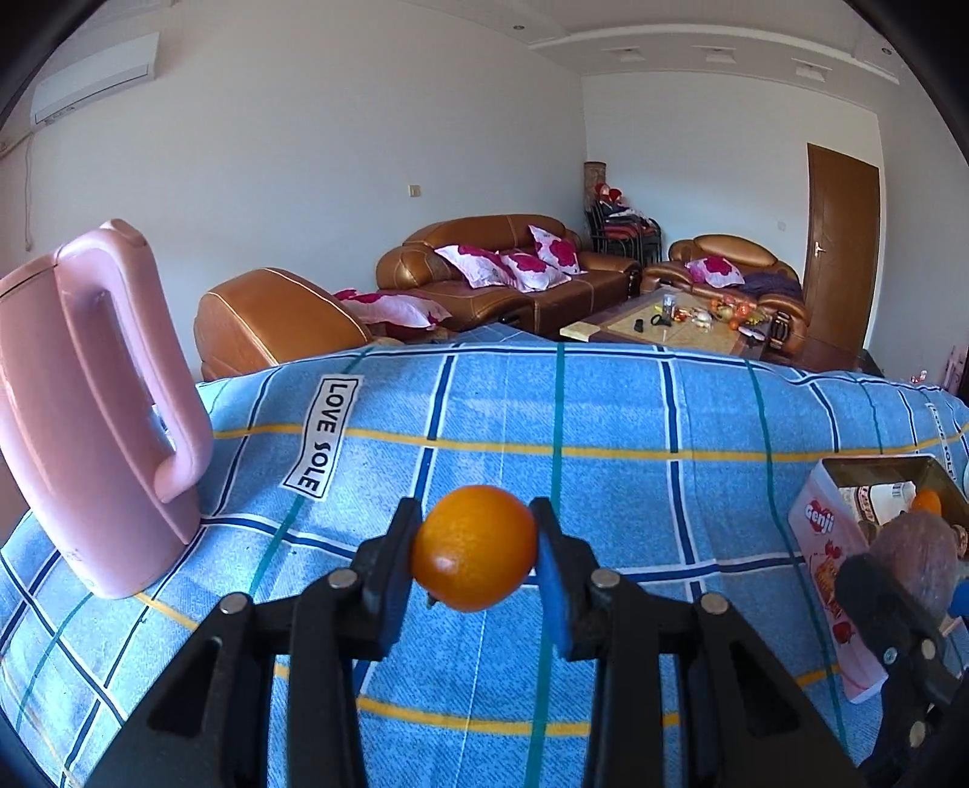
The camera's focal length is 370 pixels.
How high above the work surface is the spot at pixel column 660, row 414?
28 millimetres
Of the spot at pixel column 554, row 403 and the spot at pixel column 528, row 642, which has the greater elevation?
the spot at pixel column 554, row 403
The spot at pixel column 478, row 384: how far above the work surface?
31 millimetres
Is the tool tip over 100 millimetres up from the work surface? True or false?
false
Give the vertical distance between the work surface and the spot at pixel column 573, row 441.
17 millimetres
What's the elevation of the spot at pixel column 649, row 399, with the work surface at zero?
32 millimetres
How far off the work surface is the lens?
166 millimetres
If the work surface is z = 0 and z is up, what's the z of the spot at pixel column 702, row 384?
41 millimetres
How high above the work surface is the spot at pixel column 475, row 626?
0 millimetres
